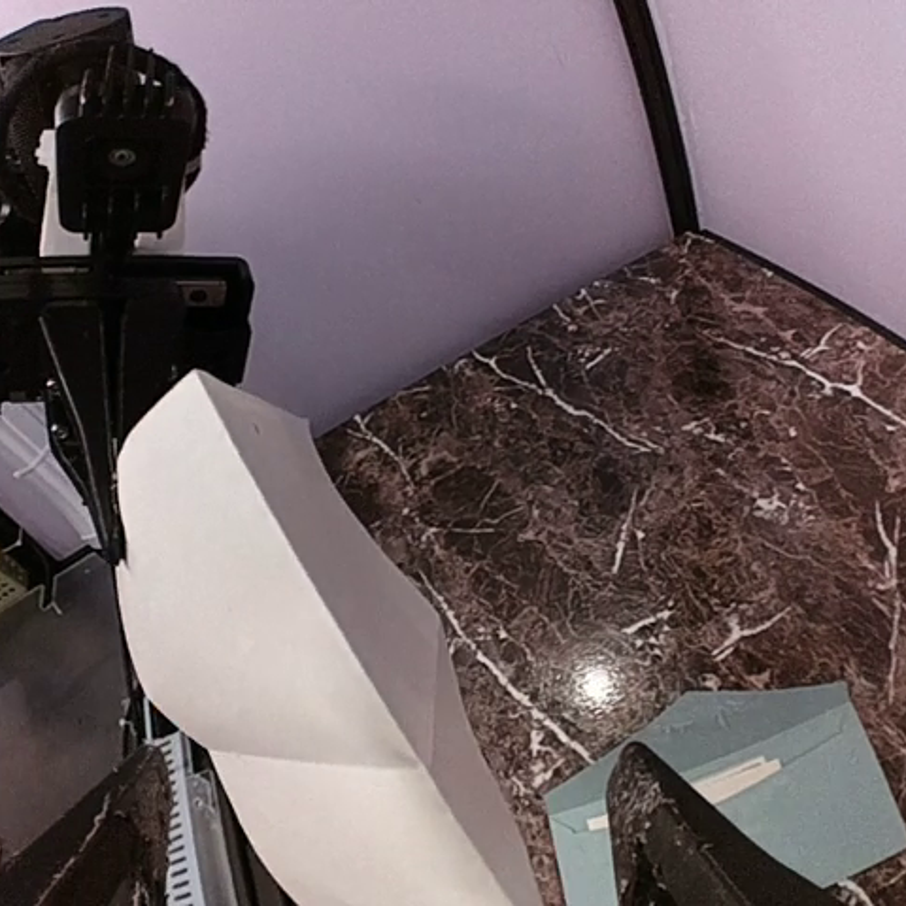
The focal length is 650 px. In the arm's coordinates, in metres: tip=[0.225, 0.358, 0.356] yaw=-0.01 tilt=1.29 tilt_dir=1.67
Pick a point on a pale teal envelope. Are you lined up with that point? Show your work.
Pale teal envelope: pixel (823, 816)
Where the gripper would land if it went straight down: (450, 827)
Offset right in the image ≈ 0.153 m
Offset up in the image ≈ 0.032 m
Image right, in the arm's axes = (cos(yaw), sin(yaw)) = (cos(-0.01), sin(-0.01)) = (1.000, -0.010)
Image up, in the arm's axes = (-sin(yaw), cos(yaw)) = (0.010, 1.000)
Move = offset right * image right + offset up * image up = 0.153 * (1.000, -0.010) + 0.032 * (0.010, 1.000) = (0.153, 0.030) m
Target = tip + move = (0.225, 0.358) + (0.153, 0.030) = (0.378, 0.388) m
Length of the move = sqrt(0.153^2 + 0.030^2) = 0.156 m
Lined up (within 0.02 m)? 0.156 >= 0.02, so no
